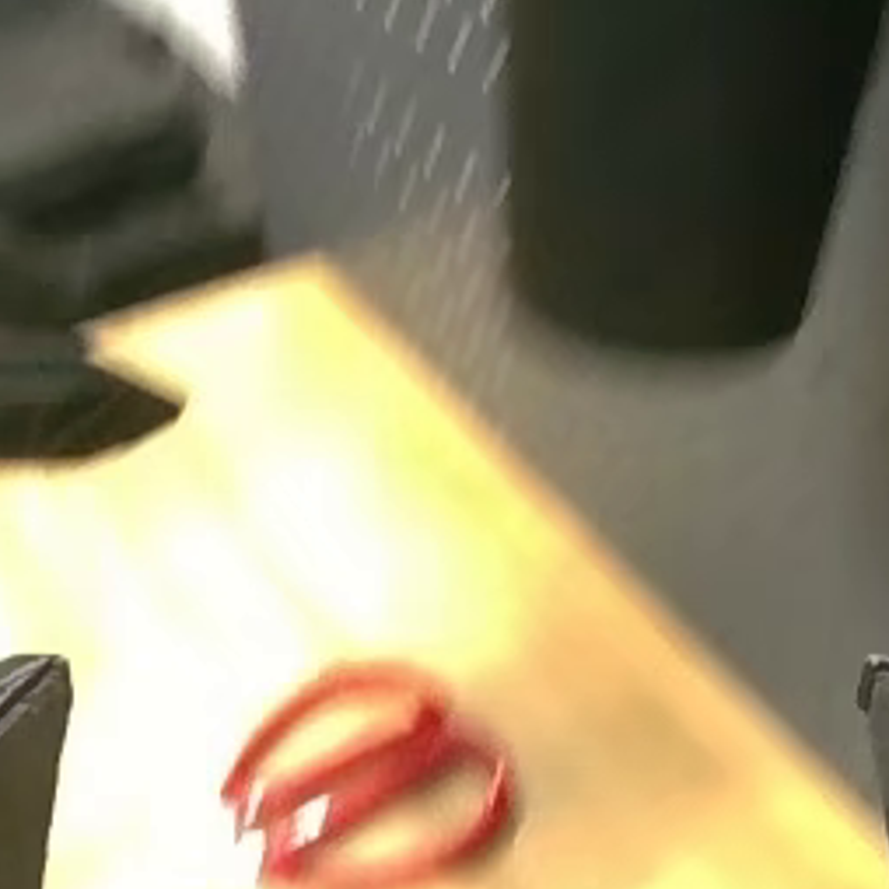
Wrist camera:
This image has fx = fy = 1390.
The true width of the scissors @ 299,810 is 8.2 centimetres.
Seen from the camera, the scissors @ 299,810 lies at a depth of 44.8 centimetres.
